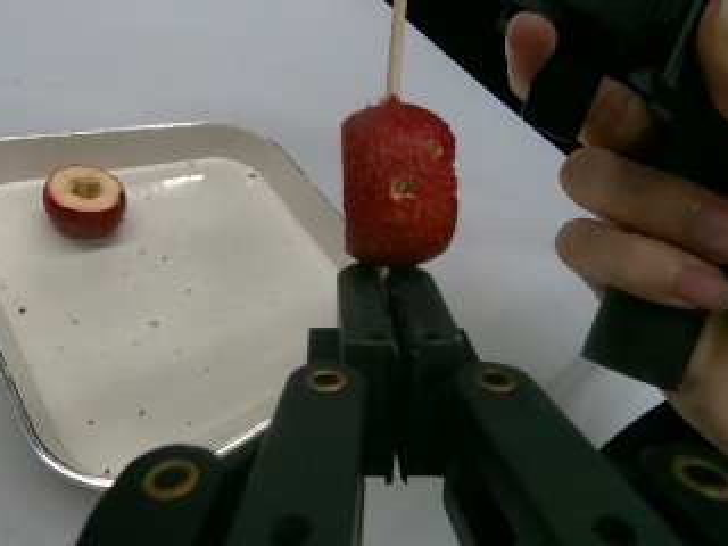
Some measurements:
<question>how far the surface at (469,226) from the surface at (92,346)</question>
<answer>~23.4cm</answer>
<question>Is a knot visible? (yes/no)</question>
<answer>no</answer>
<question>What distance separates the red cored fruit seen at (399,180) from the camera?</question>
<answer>~9.8cm</answer>
